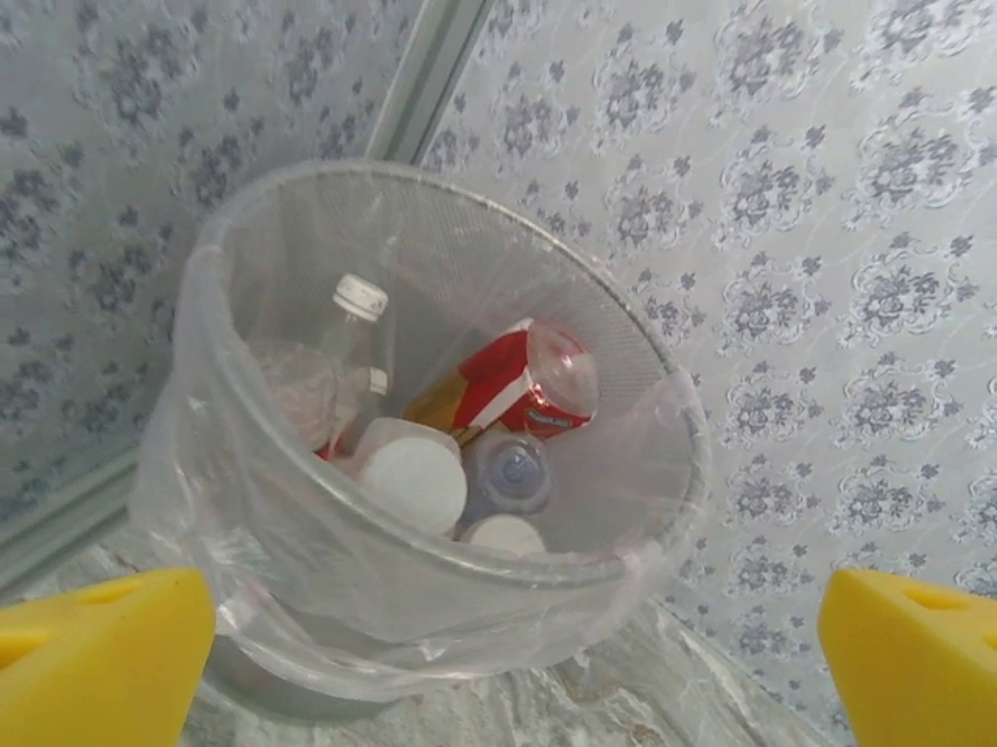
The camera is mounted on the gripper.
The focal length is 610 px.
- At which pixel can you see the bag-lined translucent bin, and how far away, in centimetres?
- <296, 235>, 33 cm
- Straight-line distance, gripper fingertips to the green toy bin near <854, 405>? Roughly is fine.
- This image doesn't seem to have a green toy bin in it.
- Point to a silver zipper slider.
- I'd need a view that shows the silver zipper slider, and this one doesn't.
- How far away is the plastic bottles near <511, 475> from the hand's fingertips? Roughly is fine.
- Approximately 27 cm.
